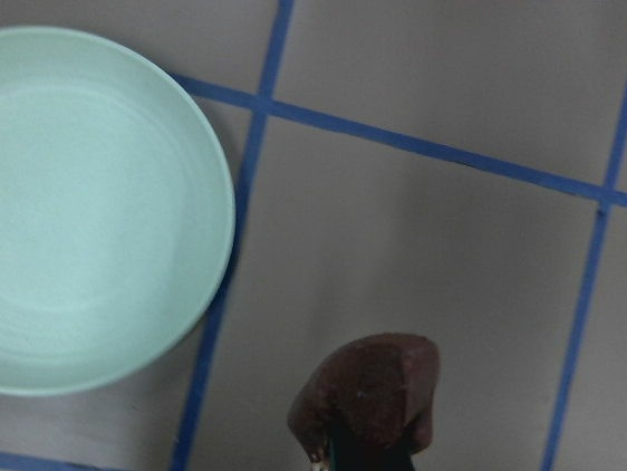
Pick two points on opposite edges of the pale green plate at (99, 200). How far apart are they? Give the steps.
Physical size ≈ 19.1 cm
Opposite edges: (99, 37), (99, 385)
Size in pixels = 385 - 37 = 348 px
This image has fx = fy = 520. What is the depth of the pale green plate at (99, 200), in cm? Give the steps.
Depth = focal length · physical size / size in pixels = 520 · 19.1 / 348 = 28.5 cm
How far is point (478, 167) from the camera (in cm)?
34.5
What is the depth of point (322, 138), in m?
0.328
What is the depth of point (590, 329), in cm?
35.9
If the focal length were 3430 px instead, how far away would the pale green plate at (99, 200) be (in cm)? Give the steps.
Depth = focal length · physical size / size in pixels = 3430 · 19.1 / 348 = 188.3 cm
